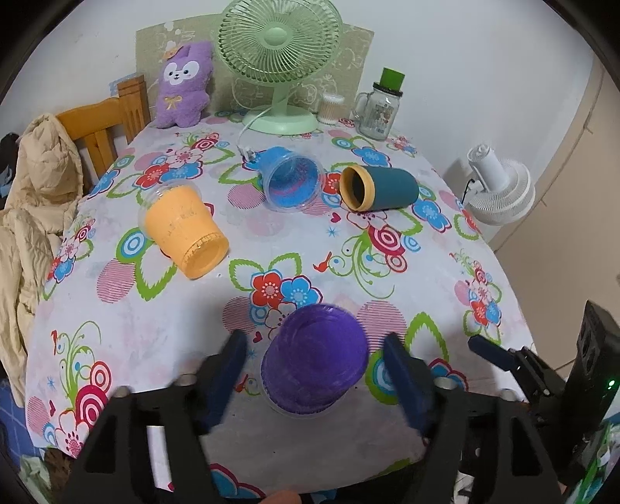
What's the straight distance from the orange cup at pixel (186,229) over to the purple plush toy at pixel (184,87) (cm)?
43 cm
Along the viewing direction, how far away is the point at (424,258) (cm)?
29 cm
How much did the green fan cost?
I can't tell the fan's price from a photo.
Find the distance between the table at pixel (163,341) and the camera. (Unit: cm)
18 cm
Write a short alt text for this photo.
A black gripper reaches over a table with a flowery cloth, colourful cups, a plush toy and a green fan.
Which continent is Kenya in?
Africa
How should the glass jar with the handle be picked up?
Gently, with a firm grip on the handle.
